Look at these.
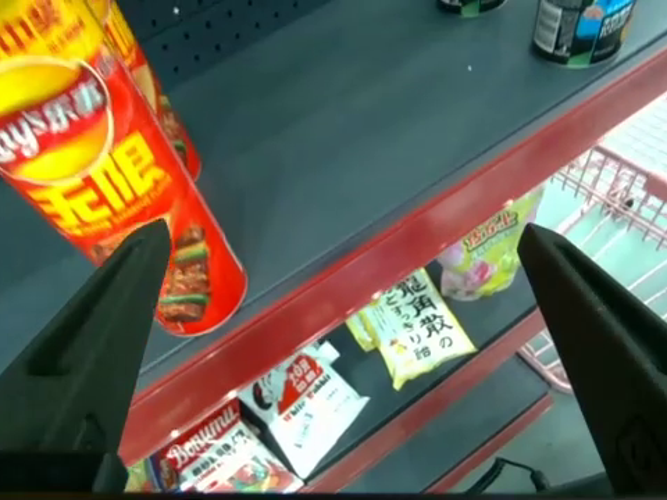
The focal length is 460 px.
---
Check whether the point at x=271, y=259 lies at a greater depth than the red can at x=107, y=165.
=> Yes.
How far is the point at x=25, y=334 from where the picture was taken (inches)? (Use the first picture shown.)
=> 12.0 inches.
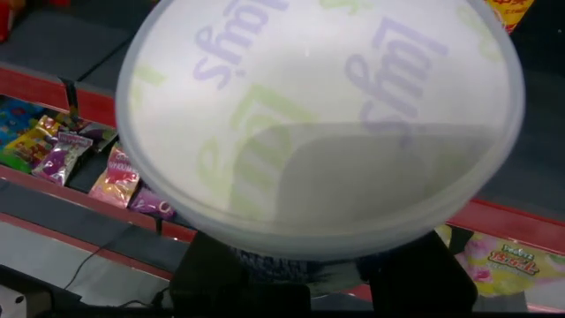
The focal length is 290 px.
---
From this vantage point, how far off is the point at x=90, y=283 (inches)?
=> 38.6 inches.
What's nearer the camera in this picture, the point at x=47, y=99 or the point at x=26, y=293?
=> The point at x=26, y=293.
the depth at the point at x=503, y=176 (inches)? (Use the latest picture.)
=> 13.0 inches.
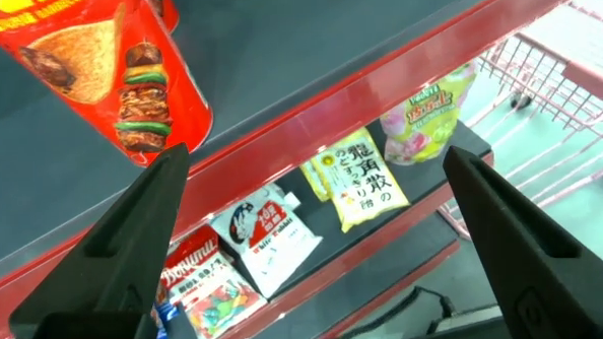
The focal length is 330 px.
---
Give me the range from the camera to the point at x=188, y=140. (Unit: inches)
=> 7.9 inches.
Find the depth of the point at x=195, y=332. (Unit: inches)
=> 21.1 inches.
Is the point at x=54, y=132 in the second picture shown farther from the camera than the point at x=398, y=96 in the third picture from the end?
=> Yes.
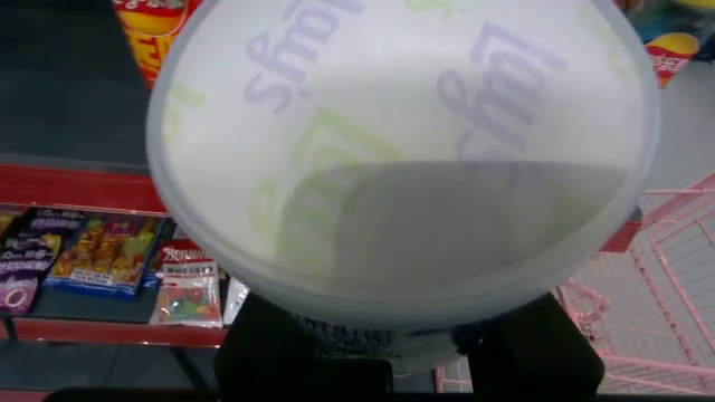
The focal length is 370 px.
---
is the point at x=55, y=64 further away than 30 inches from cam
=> No.
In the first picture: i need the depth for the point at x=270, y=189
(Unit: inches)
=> 13.4 inches.
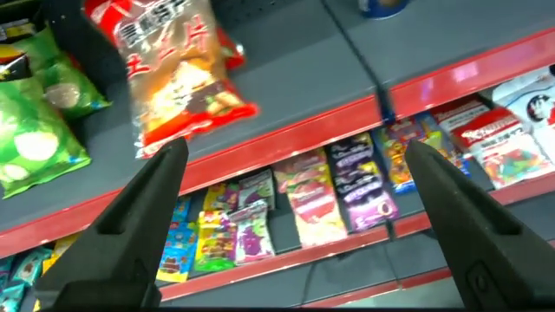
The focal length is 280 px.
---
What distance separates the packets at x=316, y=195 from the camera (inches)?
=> 27.0 inches.
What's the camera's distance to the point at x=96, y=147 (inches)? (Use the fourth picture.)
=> 14.0 inches.
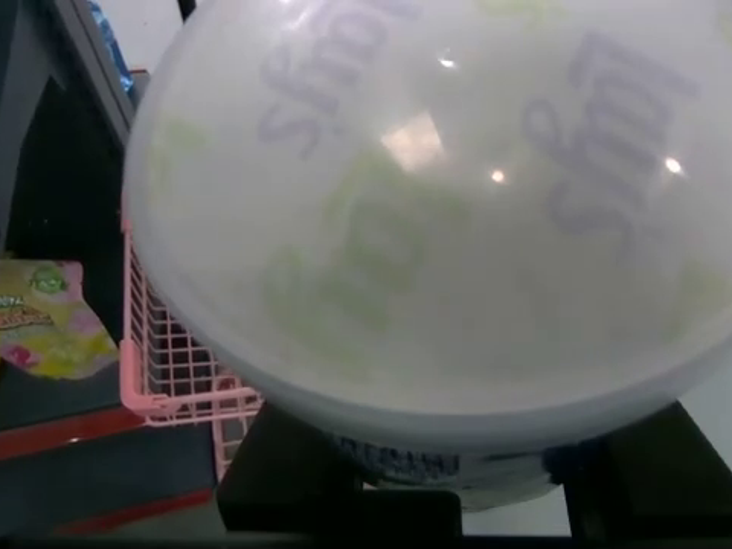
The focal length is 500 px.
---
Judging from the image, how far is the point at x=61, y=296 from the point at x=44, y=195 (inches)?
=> 8.5 inches.
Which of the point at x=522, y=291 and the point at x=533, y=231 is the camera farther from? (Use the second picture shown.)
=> The point at x=522, y=291.
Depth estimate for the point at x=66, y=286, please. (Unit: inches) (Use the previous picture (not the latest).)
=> 2.5 inches.
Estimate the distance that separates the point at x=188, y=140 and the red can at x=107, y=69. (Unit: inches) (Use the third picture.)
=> 2.5 inches.
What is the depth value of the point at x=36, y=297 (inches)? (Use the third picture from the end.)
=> 25.3 inches.
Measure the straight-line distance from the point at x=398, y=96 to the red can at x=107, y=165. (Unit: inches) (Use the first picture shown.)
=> 10.4 inches.
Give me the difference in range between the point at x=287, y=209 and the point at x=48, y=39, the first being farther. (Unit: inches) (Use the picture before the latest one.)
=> 10.2 inches.
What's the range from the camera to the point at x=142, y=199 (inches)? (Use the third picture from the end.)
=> 13.6 inches.
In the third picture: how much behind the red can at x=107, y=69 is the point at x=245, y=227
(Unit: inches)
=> 16.8 inches.
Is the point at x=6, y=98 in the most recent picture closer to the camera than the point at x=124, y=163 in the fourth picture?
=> No.
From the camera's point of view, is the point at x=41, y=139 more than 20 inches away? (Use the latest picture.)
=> Yes.
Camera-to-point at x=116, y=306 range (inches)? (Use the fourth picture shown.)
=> 25.6 inches.
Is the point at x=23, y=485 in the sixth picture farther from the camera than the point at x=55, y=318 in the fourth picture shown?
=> Yes.
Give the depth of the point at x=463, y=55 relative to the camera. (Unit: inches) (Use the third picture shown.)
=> 10.5 inches.
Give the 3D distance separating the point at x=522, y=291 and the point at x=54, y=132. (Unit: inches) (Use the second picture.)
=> 48.1 inches.
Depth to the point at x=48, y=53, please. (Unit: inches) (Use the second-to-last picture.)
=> 18.7 inches.
